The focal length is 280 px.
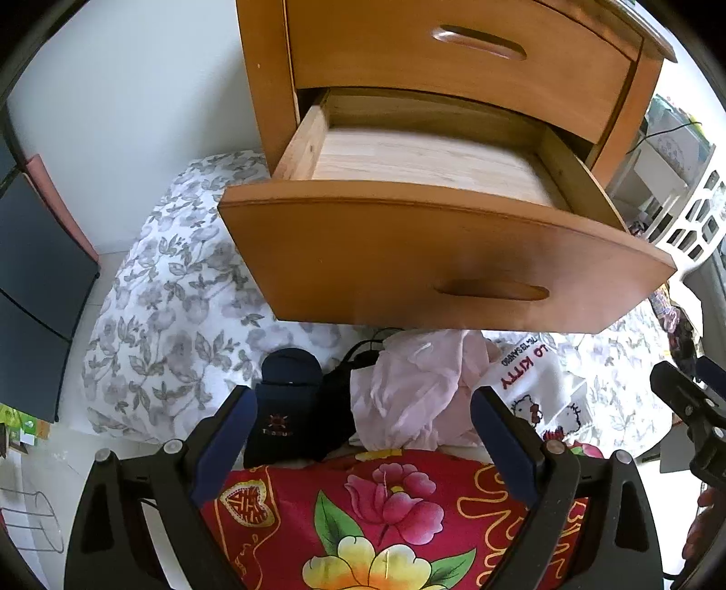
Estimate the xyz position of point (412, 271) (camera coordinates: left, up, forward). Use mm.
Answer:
(-33, 26, 183)

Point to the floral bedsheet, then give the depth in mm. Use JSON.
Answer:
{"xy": [154, 318], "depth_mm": 392}

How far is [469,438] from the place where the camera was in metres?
0.23

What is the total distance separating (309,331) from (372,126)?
1.044 feet

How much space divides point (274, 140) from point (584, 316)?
39.4cm

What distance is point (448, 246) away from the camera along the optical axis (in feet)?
0.52

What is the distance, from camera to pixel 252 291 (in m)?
0.42

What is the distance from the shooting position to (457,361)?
0.810ft

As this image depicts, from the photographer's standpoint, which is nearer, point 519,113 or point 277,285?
point 277,285

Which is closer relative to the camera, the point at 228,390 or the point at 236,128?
the point at 228,390

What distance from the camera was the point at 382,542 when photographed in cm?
12.9

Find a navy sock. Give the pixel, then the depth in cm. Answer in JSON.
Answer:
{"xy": [281, 399], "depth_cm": 32.2}

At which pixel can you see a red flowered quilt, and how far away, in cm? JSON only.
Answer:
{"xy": [385, 513], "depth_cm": 14.4}

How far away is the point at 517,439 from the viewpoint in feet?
0.23

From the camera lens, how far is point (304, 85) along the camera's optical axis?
21.7 cm

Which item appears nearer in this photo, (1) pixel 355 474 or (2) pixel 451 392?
(1) pixel 355 474

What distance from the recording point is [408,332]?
0.29m

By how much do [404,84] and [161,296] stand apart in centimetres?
50.0

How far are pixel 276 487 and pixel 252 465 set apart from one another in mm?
119

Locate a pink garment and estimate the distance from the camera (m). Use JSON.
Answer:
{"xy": [407, 385], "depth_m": 0.258}

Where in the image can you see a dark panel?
[36,272]

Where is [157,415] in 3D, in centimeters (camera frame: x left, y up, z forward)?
(31.2, -15.8, 31.7)
